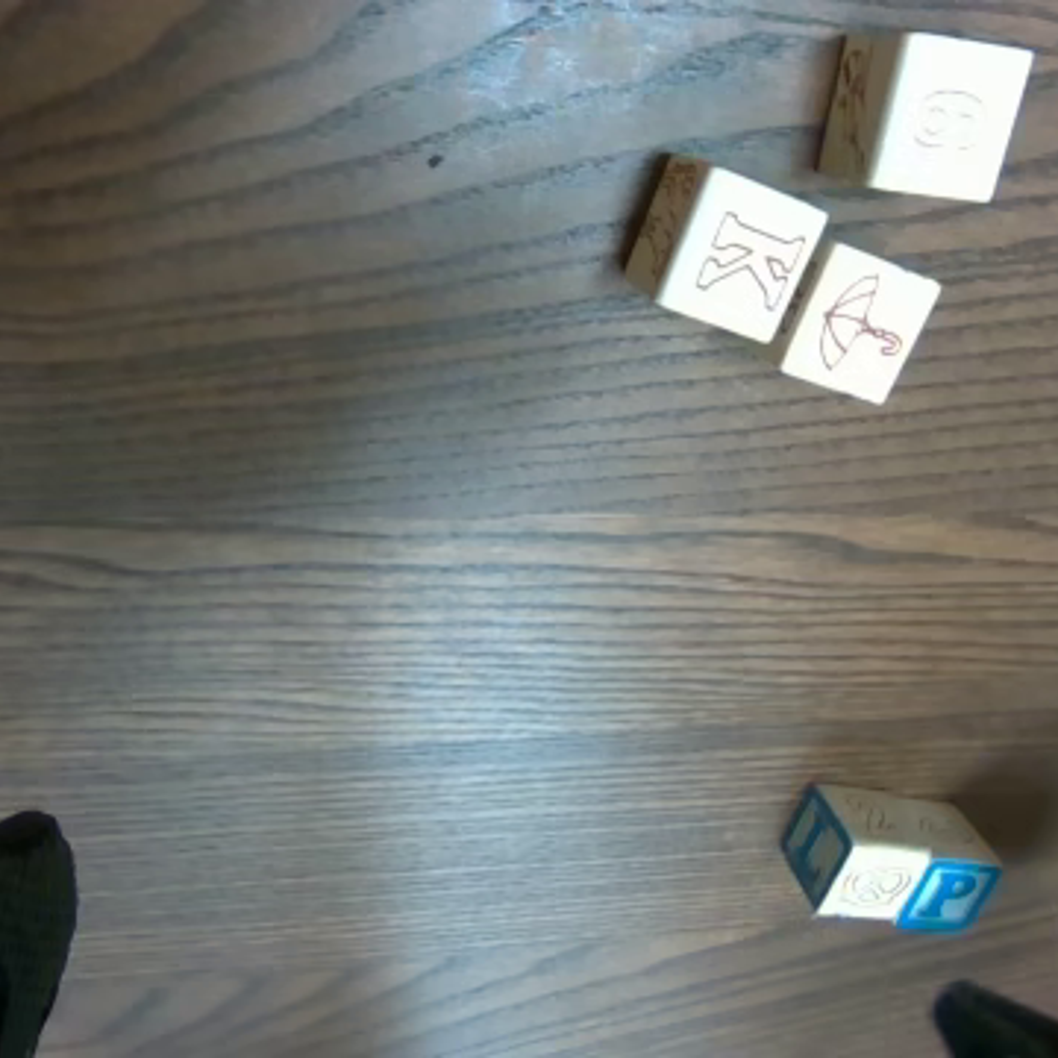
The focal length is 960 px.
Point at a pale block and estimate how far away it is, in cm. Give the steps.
Position in the image: (930, 89)
Endpoints: (832, 95), (1008, 130)
Span in the image = sqrt((1008 - 832)^2 + (130 - 95)^2) = 179 px
Physical span ≈ 3.9 cm
Distance from the camera = focal length * physical span / span in the image = 960 * 3.9 / 179 = 20.9 cm
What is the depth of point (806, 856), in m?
0.314
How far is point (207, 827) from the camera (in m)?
0.276
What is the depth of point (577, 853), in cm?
31.0
